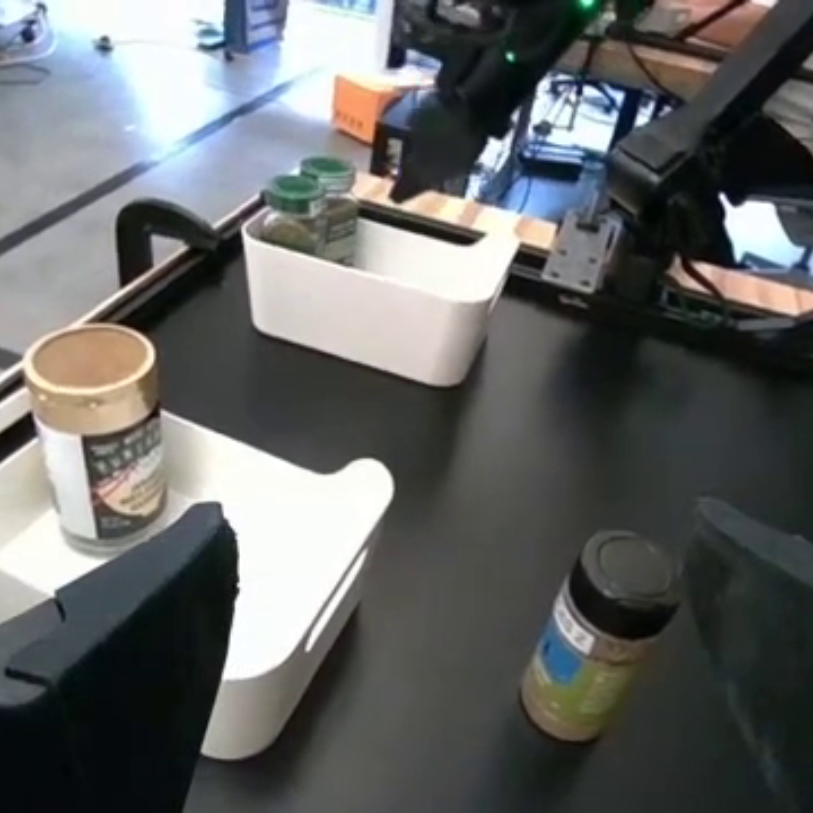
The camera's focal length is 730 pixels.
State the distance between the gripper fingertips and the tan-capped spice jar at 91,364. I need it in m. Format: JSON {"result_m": 0.294}
